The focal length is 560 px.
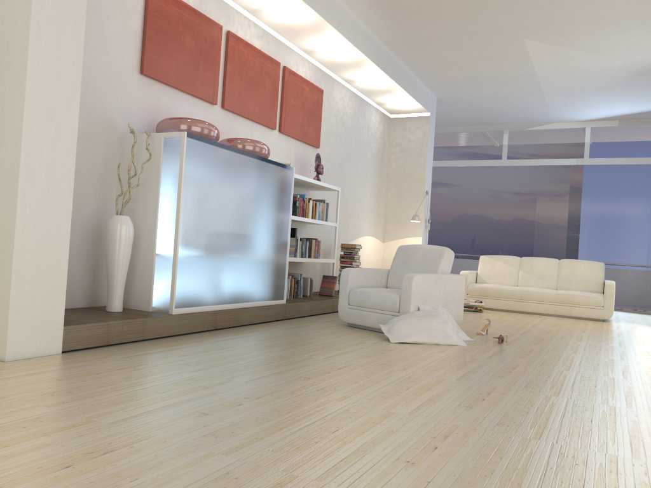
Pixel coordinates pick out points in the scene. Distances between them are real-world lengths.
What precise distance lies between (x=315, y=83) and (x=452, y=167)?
32.8 feet

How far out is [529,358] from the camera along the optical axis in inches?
170

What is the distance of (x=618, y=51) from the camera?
24.2ft

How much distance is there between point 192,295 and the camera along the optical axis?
4457 millimetres

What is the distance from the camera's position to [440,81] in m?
9.08

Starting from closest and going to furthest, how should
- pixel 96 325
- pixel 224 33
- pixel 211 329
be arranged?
pixel 96 325 → pixel 211 329 → pixel 224 33

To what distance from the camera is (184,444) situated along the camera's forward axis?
1.99 m

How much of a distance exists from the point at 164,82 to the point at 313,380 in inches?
125

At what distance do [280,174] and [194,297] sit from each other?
163 cm

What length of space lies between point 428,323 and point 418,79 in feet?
17.8

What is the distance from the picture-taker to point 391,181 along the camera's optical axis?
32.7ft

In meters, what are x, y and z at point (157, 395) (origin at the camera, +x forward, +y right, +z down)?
(2.60, -0.77, 0.70)

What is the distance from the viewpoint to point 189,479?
170 cm

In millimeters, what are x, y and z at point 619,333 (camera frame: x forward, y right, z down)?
(6537, 3409, 1036)

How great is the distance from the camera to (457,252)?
16734mm

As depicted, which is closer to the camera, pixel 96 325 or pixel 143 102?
pixel 96 325

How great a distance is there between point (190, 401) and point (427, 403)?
1.14 metres

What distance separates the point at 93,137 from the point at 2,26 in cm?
122

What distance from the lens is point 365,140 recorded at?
29.7ft

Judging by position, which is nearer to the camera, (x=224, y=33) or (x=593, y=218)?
(x=224, y=33)

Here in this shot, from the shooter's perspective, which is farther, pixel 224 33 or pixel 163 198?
pixel 224 33

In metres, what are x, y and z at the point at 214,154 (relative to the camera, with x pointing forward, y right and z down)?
(4.61, -0.91, -0.73)

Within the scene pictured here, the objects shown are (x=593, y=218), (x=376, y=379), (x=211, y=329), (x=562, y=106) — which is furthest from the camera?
(x=593, y=218)
